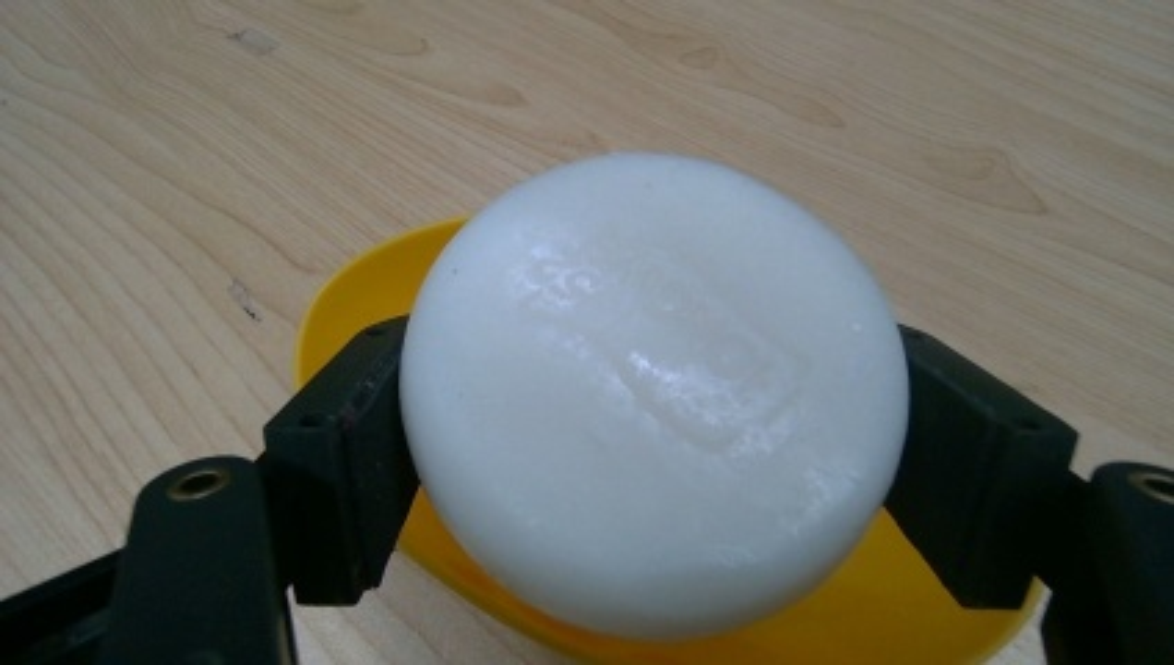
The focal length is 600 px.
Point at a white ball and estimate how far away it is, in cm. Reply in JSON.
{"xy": [654, 392], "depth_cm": 6.9}
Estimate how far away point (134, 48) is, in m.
0.241
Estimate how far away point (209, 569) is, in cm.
5.3
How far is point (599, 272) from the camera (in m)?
0.074
